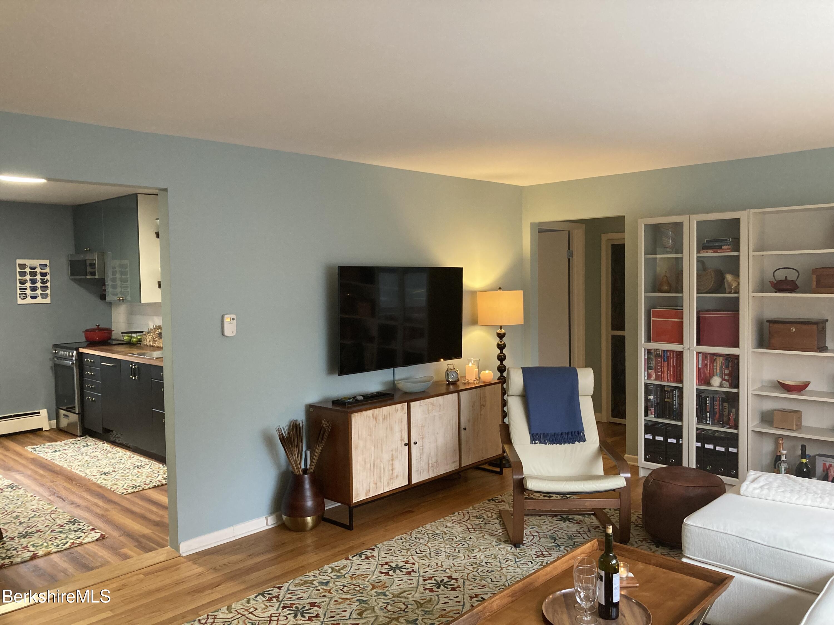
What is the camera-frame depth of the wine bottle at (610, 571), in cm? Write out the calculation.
Opposite edges: (610, 524), (608, 619)
Real span across the view ≈ 34.2 cm
Span in the image = √((610 - 608)² + (619 - 524)²) = 95 px
Focal length ≈ 670 px
Distance from the camera = focal length × real span / span in the image = 670 × 34.2 / 95 = 241.2 cm
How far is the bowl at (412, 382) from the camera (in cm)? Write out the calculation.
Opposite edges: (396, 385), (433, 380)
Real span across the view ≈ 27.8 cm
Span in the image = √((433 - 396)² + (385 - 380)²) = 37 px
Distance from the camera = focal length × real span / span in the image = 670 × 27.8 / 37 = 503.4 cm
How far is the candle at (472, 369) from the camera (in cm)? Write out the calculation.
Opposite edges: (472, 358), (471, 382)
Real span across the view ≈ 18.9 cm
Span in the image = √((472 - 471)² + (382 - 358)²) = 24 px
Distance from the camera = focal length × real span / span in the image = 670 × 18.9 / 24 = 527.6 cm
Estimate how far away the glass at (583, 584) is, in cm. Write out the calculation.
Opposite edges: (586, 557), (586, 619)
Real span across the view ≈ 22.6 cm
Span in the image = 619 - 557 = 62 px
Distance from the camera = focal length × real span / span in the image = 670 × 22.6 / 62 = 244.2 cm
